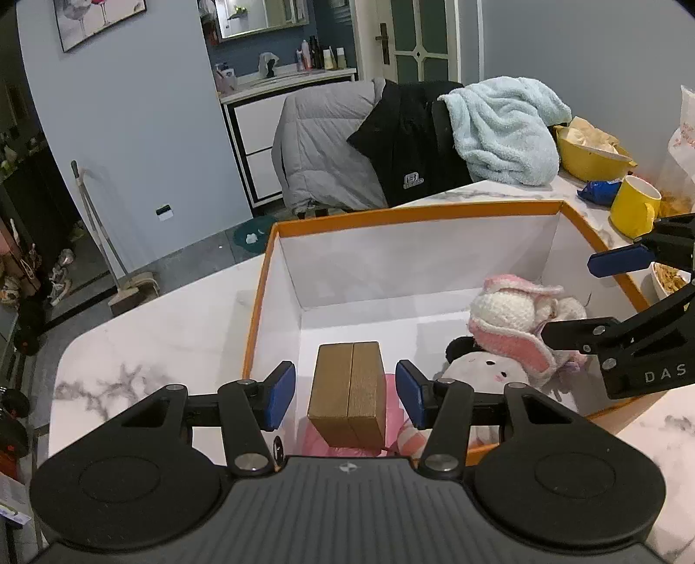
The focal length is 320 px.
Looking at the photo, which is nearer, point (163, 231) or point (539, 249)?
point (539, 249)

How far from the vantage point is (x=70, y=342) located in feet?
4.569

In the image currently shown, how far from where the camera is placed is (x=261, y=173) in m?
1.741

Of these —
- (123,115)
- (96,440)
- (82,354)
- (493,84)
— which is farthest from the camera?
(123,115)

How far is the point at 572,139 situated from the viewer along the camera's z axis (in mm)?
518

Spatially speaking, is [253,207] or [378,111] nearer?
[378,111]

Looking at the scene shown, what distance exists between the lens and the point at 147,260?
5.385 ft

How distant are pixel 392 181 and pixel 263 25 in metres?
1.753

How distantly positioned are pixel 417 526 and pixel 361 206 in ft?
2.785

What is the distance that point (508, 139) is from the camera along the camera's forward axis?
52.2cm

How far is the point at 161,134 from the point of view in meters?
1.282

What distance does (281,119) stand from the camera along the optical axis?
0.796m

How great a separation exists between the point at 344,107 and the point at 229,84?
1.296 meters

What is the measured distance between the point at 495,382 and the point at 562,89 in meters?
0.935

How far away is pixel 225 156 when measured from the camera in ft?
5.046

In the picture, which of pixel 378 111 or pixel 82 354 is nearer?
pixel 82 354

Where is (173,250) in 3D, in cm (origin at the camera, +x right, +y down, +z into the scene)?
(-102.0, -23.6, 170.4)

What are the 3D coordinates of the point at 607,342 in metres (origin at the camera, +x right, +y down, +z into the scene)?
(0.124, 0.025, 0.117)

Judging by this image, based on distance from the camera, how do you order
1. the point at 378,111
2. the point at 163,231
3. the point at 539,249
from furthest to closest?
the point at 163,231, the point at 378,111, the point at 539,249

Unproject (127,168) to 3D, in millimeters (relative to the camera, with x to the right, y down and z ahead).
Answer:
(-1112, -622, 1283)

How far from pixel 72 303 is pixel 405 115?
229.7 centimetres

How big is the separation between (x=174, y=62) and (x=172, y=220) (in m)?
0.871

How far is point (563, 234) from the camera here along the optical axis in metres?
0.284
